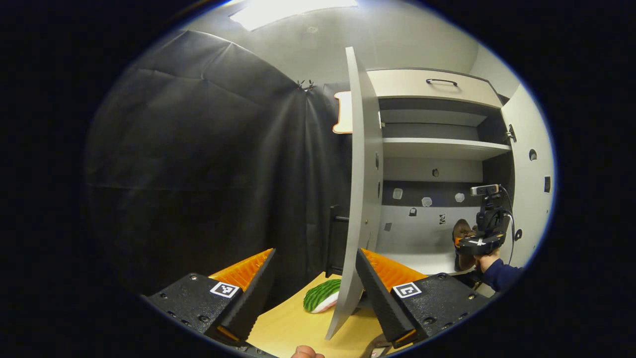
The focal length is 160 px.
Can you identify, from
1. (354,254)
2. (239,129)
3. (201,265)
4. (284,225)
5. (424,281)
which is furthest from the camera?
(284,225)

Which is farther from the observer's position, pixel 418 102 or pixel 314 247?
pixel 314 247

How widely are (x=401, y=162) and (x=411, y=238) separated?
0.370 metres

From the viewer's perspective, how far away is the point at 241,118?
0.489 m

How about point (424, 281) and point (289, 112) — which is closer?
point (424, 281)

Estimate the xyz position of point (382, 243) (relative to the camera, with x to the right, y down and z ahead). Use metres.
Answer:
(0.276, 0.312, 0.606)

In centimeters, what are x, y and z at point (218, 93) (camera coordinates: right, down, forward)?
(-34.6, -33.9, 38.5)

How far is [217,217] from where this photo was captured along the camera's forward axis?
1.378 feet

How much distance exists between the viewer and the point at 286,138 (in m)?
0.724

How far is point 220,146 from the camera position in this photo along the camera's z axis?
16.86 inches

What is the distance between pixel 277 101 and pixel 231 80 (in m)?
0.275

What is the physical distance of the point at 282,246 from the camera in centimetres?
67.0

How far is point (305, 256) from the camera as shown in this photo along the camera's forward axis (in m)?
0.804

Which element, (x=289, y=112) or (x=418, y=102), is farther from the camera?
(x=289, y=112)

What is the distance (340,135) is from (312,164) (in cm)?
22.6

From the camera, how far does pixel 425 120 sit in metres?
0.506

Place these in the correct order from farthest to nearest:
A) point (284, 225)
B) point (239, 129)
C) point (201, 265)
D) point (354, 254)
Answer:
point (284, 225) → point (239, 129) → point (201, 265) → point (354, 254)

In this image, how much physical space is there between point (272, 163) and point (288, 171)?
0.380 feet

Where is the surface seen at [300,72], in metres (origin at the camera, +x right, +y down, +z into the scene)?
(-0.141, -0.917, 0.926)

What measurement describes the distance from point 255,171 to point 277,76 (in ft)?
1.928

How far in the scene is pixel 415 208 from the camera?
0.558m

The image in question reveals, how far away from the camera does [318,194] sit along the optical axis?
813 mm

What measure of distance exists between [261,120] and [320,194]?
49.7 centimetres
